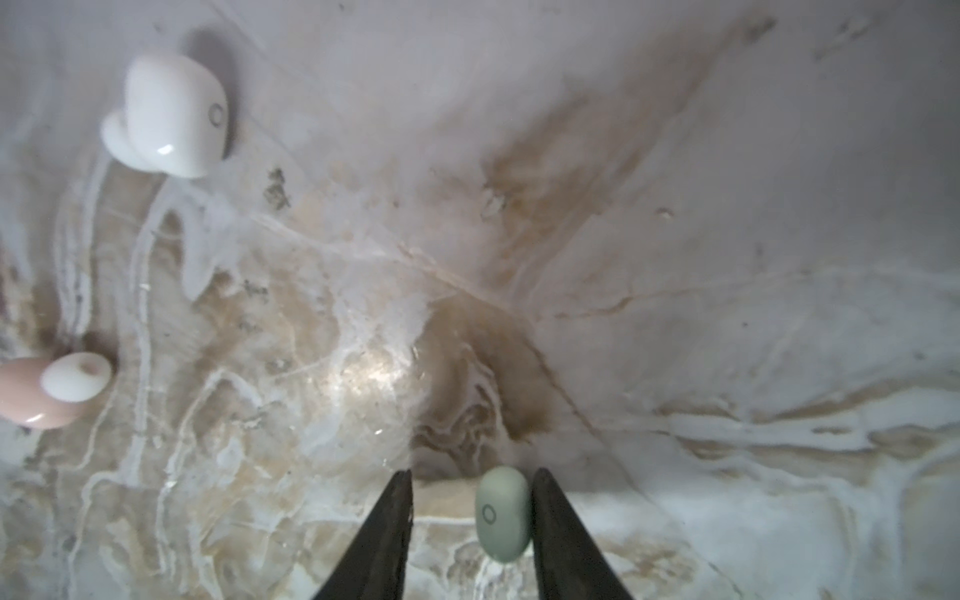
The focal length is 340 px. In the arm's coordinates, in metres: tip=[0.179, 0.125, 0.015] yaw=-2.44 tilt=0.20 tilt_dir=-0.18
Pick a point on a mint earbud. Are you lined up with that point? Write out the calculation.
Mint earbud: pixel (503, 514)
Going straight down, the gripper lands at: (469, 485)
Gap right in the image ≈ 0.009 m
Gap up in the image ≈ -0.003 m
Image right, in the arm's axes = (cos(yaw), sin(yaw)) = (cos(-2.44), sin(-2.44)) = (-0.764, -0.645)
Image up, in the arm's axes = (-sin(yaw), cos(yaw)) = (0.645, -0.764)
Move = gap right · image right + gap up · image up = 0.009 · (-0.764, -0.645) + (-0.003) · (0.645, -0.764) = (-0.009, -0.004) m
Goal = tip + move = (0.179, 0.125) + (-0.009, -0.004) = (0.170, 0.121) m
Length of the move = √((-0.009)² + (-0.004)²) = 0.010 m
Lined up (within 0.02 m)? 0.010 < 0.02, so yes
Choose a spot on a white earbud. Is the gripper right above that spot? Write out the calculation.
White earbud: pixel (171, 114)
Going straight down, the gripper lands at: (469, 485)
Gap right in the image ≈ -0.055 m
Gap up in the image ≈ 0.088 m
Image right, in the arm's axes = (cos(yaw), sin(yaw)) = (cos(-2.44), sin(-2.44)) = (-0.764, -0.645)
Image up, in the arm's axes = (-sin(yaw), cos(yaw)) = (0.645, -0.764)
Move = gap right · image right + gap up · image up = -0.055 · (-0.764, -0.645) + 0.088 · (0.645, -0.764) = (0.099, -0.032) m
Goal = tip + move = (0.179, 0.125) + (0.099, -0.032) = (0.278, 0.093) m
Length of the move = √(0.099² + (-0.032)²) = 0.104 m
Lined up (within 0.02 m)? 0.104 ≥ 0.02, so no
